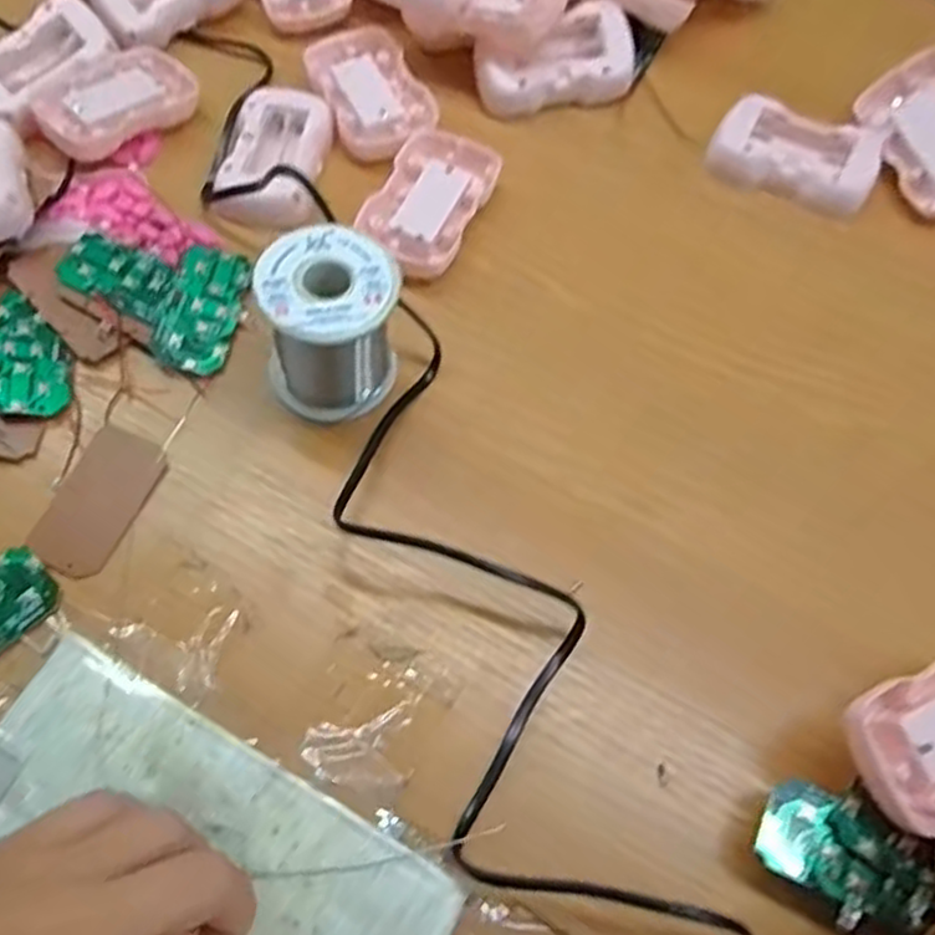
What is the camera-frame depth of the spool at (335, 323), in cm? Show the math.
Edges: (326, 224), (326, 423)
True size parallel to the image plane: about 9.3 cm
Apparent size = 423 - 224 = 199 px
Focal length: about 830 px
Depth = focal length * true size / apparent size = 830 * 9.3 / 199 = 38.8 cm
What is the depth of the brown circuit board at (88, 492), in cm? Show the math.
Edges: (142, 436), (52, 570)
True size parallel to the image plane: about 7.5 cm
Apparent size = sqrt((142 - 52)^2 + (570 - 436)^2) = 161 px
Depth = focal length * true size / apparent size = 830 * 7.5 / 161 = 38.7 cm
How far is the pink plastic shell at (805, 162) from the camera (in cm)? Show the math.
Edges: (716, 128), (876, 180)
True size parallel to the image plane: about 9.2 cm
Apparent size = sqrt((876 - 716)^2 + (180 - 128)^2) = 168 px
Depth = focal length * true size / apparent size = 830 * 9.2 / 168 = 45.5 cm
